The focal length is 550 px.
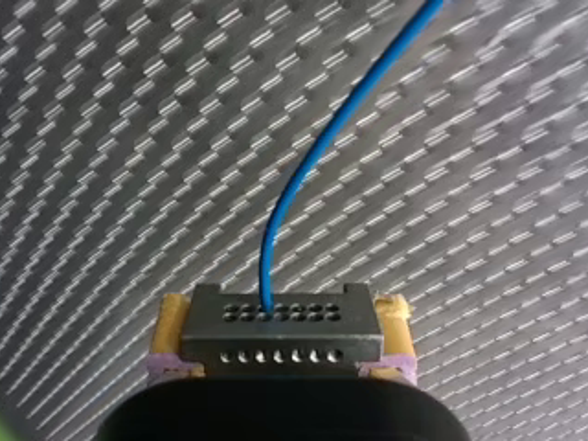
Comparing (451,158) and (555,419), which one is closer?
(451,158)

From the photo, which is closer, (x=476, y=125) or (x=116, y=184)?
(x=476, y=125)

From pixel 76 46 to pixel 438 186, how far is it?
17.7 centimetres

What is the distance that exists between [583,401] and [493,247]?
0.153 m

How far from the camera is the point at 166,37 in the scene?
236 mm

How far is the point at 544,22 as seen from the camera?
212mm

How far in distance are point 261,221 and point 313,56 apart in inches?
3.85

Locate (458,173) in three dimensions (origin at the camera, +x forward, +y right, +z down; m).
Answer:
(0.261, 0.076, -0.022)

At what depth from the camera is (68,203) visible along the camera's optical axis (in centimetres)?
30.9

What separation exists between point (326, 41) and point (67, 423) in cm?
43.3

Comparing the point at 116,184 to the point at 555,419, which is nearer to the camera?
the point at 116,184

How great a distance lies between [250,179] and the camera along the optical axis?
0.280 meters

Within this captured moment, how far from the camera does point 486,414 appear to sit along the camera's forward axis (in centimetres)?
38.8

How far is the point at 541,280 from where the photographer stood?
0.297 m

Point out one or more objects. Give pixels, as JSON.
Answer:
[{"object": "black connector", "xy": [280, 326]}, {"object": "blue cable", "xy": [311, 164]}]

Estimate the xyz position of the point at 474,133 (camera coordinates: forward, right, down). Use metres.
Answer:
(0.246, 0.079, -0.038)

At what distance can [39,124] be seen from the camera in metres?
0.275

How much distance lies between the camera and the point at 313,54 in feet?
0.761
